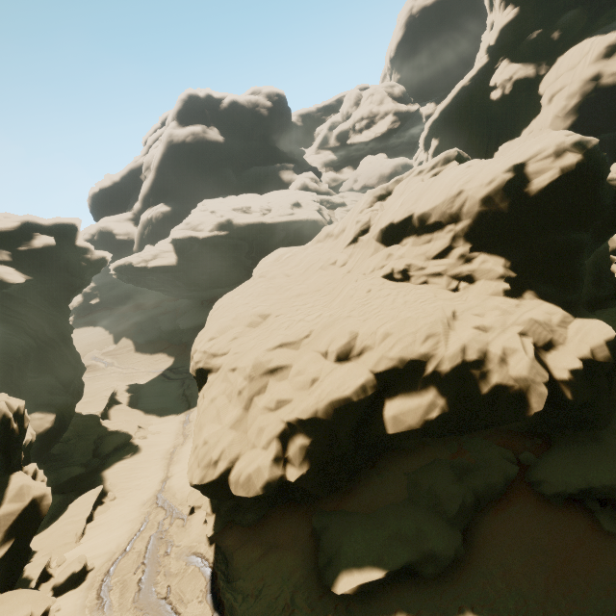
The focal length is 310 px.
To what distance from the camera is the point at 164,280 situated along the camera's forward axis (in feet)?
160

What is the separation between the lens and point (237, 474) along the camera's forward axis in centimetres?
1120

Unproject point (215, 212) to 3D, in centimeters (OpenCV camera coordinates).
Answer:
(-1459, -1504, 4838)

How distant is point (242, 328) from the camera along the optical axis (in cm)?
1630

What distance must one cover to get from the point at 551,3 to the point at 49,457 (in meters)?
64.4

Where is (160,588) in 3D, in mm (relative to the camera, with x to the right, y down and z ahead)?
(-5812, 11038, 12117)

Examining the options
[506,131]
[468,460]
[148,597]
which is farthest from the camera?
[506,131]

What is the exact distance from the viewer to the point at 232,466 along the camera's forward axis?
1149cm

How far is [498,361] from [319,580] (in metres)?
9.28

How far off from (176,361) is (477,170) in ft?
160

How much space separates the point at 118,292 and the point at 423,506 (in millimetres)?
67837

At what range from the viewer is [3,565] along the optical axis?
10328 millimetres

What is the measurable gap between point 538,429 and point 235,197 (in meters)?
62.5

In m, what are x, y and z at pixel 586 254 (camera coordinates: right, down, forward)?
(13.03, -2.50, 14.41)

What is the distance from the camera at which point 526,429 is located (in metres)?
11.6

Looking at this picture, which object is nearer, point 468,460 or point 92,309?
point 468,460

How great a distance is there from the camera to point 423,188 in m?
16.6

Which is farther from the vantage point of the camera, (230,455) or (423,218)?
(423,218)

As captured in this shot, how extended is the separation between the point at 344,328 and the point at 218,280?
135 feet

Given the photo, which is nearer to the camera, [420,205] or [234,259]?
[420,205]

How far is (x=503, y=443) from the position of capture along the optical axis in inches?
447

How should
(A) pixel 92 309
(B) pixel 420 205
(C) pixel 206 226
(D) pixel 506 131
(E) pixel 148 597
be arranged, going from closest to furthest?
(E) pixel 148 597, (B) pixel 420 205, (D) pixel 506 131, (C) pixel 206 226, (A) pixel 92 309

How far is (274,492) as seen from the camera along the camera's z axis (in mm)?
10852
